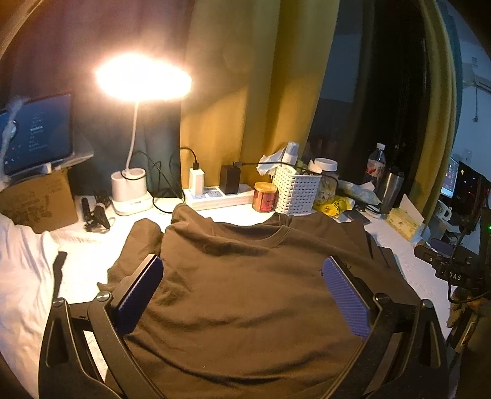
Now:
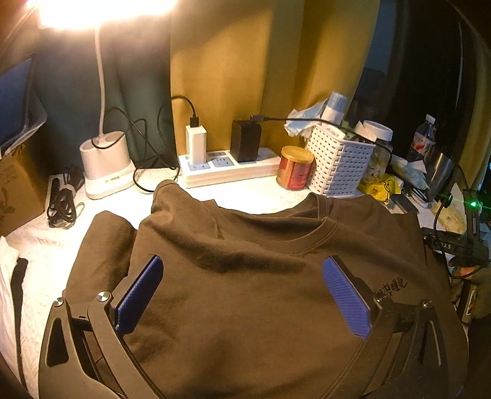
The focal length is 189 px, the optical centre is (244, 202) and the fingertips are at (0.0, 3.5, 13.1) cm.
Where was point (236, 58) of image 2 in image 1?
[224, 122]
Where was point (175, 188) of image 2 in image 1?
[187, 208]
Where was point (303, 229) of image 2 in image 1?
[268, 233]
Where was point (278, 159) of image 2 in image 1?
[252, 191]
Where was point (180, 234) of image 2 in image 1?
[193, 233]
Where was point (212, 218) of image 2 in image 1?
[210, 227]
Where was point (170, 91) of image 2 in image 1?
[179, 144]
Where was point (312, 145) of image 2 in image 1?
[276, 180]
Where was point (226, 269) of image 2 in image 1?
[220, 253]
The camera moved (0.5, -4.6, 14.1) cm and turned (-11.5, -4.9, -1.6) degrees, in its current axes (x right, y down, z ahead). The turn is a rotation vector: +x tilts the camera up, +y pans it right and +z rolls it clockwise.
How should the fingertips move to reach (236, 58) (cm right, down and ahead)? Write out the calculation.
In image 1: (224, 122)
Lens distortion: too large to triangulate
Depth ≈ 21.9 cm
Right of the camera ≈ -1.1 cm
Down from the camera ≈ -21.1 cm
From the fingertips = (right, down, depth) - fingertips = (-1.1, -21.1, 21.9) - (0.0, 3.5, 13.1) = (-1.1, -24.6, 8.8) cm
If I closed now, would that point be between the fingertips? no
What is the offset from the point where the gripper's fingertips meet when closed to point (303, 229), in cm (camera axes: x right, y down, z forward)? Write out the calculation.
In image 1: (268, 233)
Lens distortion: small
With the camera's turn undone = (268, 233) rotated by (11.5, 4.9, 1.6) degrees = (284, 196)
Shift in y = 196 - 229 = -33 px
Pixels from centre = 196 - 202 = -6 px
Depth = (focal length * move down - pixels from centre * move ahead) / shift = (189 * (-4.6) - (-6) * 14.1) / (-33) = (-869.4 - (-84.6)) / (-33) = -784.8 / (-33) = 23.8 cm
Right of the camera ≈ 7.7 cm
Down from the camera ≈ 3.6 cm
From the fingertips = (right, down, depth) - fingertips = (7.7, 3.6, 23.8) - (0.0, 3.5, 13.1) = (7.7, 0.1, 10.7) cm
If I closed now, would that point be between the fingertips? no
